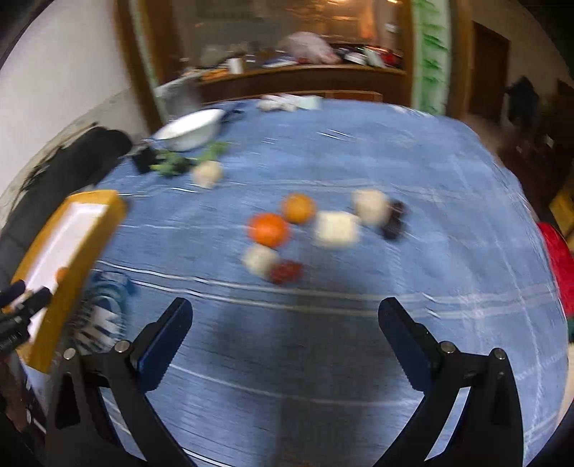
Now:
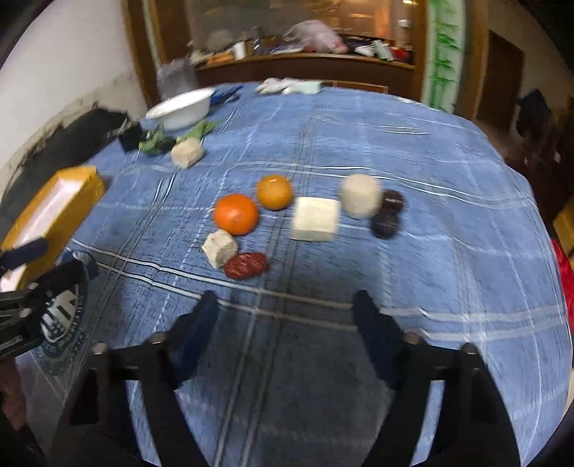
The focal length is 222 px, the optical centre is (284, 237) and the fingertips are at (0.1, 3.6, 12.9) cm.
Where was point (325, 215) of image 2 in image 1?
[344, 225]
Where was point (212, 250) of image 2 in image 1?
[253, 262]
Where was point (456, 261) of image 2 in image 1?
[453, 255]
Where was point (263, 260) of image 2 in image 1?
[297, 267]
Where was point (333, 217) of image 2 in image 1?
[350, 226]
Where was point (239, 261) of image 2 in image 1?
[278, 269]
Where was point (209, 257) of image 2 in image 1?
[251, 268]
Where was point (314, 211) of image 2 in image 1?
[334, 222]
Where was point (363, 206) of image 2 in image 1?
[373, 215]
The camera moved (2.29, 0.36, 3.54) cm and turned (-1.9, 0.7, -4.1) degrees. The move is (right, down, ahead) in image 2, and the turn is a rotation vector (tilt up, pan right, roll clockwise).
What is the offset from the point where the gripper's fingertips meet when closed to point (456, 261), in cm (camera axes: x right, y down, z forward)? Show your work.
Match in image 1: (453, 255)
Lens distortion: too large to triangulate
Estimated depth ≈ 14.4 cm
Right of the camera ≈ 14.5 cm
Down from the camera ≈ 2.0 cm
From the fingertips = (right, down, depth) - fingertips = (14.5, 2.0, 14.4) - (0.1, 3.6, 12.9) = (14.4, -1.6, 1.5) cm
Would the fingertips close on that exact spot? no
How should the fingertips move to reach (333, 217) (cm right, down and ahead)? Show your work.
Match in image 1: (350, 226)
Lens distortion: too large to triangulate
Estimated depth ≈ 15.4 cm
Right of the camera = (x - centre x) · depth / focal length = (333 - 284) · 15.4 / 222 = 3.4 cm
Down from the camera = (y - centre y) · depth / focal length = (217 - 237) · 15.4 / 222 = -1.4 cm
From the fingertips = (right, down, depth) - fingertips = (3.4, -1.4, 15.4) - (0.1, 3.6, 12.9) = (3.3, -5.0, 2.5) cm
Would the fingertips close on that exact spot? no
